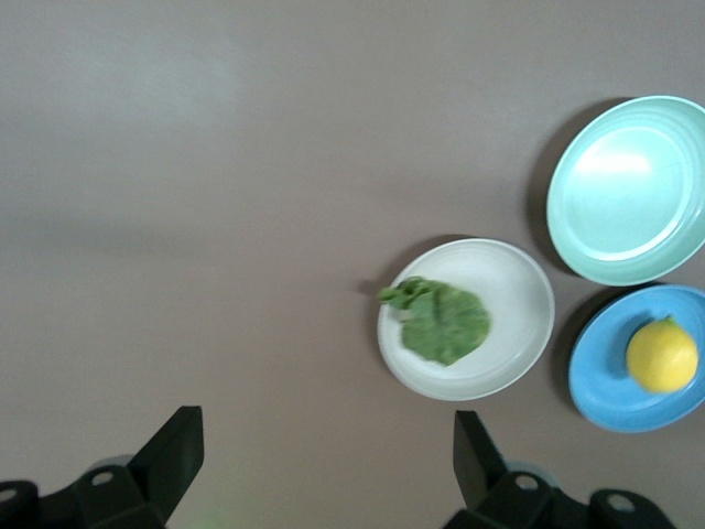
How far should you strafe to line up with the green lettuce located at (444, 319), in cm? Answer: Right 11.1 cm.
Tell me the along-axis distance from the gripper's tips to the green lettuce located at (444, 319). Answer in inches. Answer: 12.8 in.
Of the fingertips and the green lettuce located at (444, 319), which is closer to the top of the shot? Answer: The green lettuce located at (444, 319).
